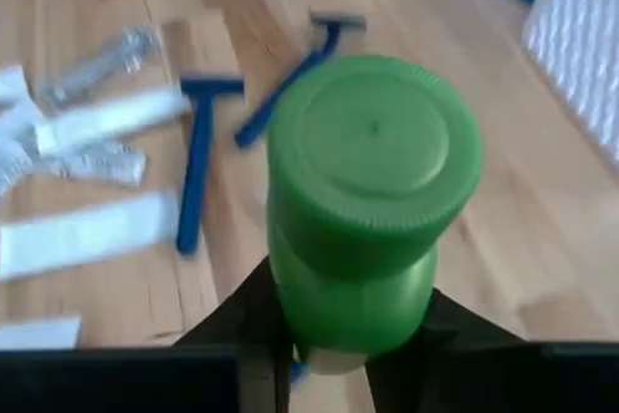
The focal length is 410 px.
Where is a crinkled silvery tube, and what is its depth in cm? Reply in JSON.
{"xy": [124, 51], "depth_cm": 26.6}
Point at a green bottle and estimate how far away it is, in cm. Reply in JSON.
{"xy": [375, 143], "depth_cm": 5.0}
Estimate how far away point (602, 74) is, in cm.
21.1
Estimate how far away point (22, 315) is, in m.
0.19
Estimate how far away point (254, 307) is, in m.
0.07
